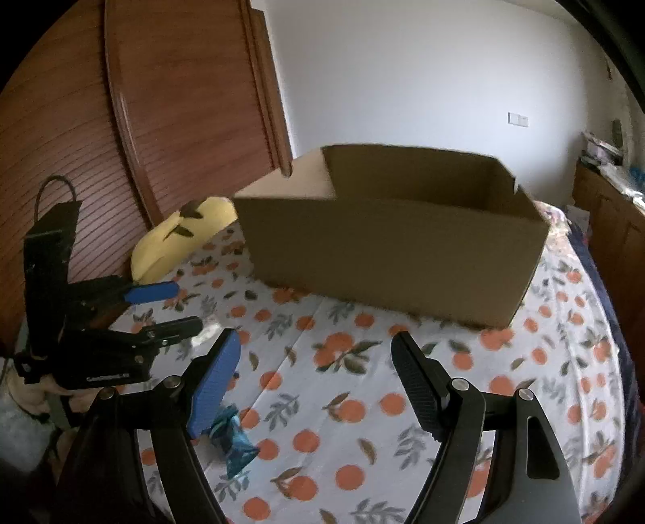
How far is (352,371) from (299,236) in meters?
0.136

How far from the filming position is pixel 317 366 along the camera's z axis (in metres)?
0.213

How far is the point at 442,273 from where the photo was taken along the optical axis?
19.5 cm

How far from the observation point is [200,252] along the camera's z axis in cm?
42.3

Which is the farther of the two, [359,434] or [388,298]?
[388,298]

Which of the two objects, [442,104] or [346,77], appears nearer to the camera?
[442,104]

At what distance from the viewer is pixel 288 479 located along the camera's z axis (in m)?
0.132

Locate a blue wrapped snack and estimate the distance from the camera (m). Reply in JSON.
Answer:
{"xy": [234, 441], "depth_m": 0.143}

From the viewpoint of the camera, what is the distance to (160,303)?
1.047 feet

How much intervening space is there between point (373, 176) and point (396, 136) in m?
1.649

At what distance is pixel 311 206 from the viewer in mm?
211

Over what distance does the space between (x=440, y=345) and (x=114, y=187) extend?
0.877 meters

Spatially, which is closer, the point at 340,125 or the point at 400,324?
the point at 400,324

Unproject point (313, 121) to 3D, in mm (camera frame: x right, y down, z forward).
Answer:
(-25, -1275, 1922)

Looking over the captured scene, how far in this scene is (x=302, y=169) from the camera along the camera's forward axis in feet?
1.194

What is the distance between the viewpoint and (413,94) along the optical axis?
1414mm

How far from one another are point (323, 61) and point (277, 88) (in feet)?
1.583

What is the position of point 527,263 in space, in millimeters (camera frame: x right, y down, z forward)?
(172, -3, 147)
